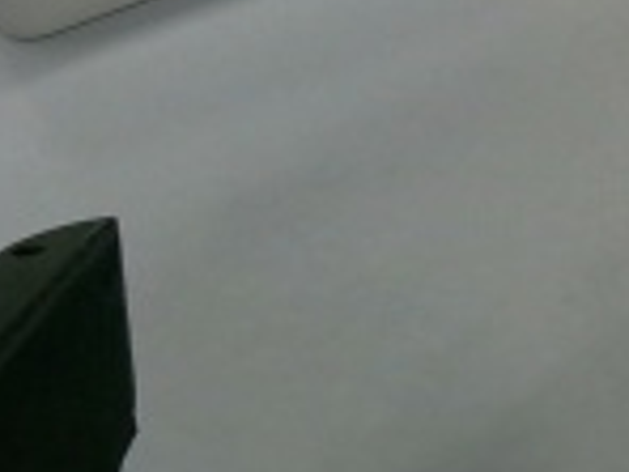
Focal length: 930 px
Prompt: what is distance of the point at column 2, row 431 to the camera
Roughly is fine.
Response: 8 cm

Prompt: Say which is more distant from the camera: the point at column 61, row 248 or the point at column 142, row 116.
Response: The point at column 142, row 116

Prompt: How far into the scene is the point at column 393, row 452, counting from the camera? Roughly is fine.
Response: 15 cm

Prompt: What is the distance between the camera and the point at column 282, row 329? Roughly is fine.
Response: 17 cm

